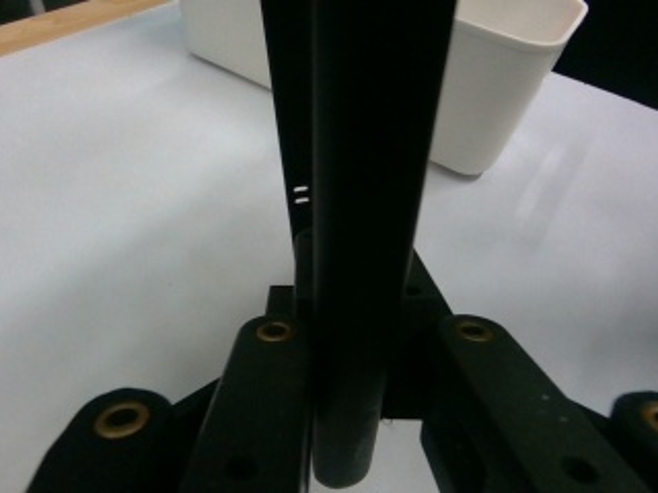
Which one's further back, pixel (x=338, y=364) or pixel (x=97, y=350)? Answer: pixel (x=97, y=350)
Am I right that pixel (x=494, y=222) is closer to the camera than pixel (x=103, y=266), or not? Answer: No
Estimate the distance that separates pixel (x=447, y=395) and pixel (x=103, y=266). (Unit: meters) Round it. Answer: 0.19
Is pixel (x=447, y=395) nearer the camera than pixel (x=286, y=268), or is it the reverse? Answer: pixel (x=447, y=395)
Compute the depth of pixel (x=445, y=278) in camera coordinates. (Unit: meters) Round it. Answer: 0.24
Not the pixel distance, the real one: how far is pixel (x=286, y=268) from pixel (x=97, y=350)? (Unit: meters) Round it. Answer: 0.10
